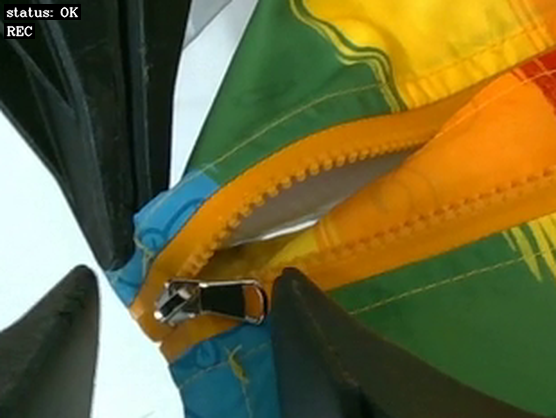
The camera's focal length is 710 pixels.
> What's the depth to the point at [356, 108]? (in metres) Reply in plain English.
It's 0.174 m away.
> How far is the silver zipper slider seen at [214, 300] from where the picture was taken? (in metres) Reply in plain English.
The silver zipper slider seen at [214, 300] sits about 0.144 m away.
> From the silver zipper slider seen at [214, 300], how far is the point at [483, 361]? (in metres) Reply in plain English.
roughly 0.058 m
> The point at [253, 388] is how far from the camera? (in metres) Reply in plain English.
It's about 0.144 m away.
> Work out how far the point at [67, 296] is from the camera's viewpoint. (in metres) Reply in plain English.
It's roughly 0.121 m from the lens.
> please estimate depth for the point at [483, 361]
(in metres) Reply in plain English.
Somewhere near 0.154 m.
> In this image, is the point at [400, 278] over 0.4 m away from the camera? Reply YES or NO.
NO.
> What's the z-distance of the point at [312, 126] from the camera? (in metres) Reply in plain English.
Approximately 0.165 m.
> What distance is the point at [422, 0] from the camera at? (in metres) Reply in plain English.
Maybe 0.193 m.
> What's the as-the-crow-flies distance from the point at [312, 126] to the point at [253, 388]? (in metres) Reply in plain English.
Roughly 0.061 m in a straight line.
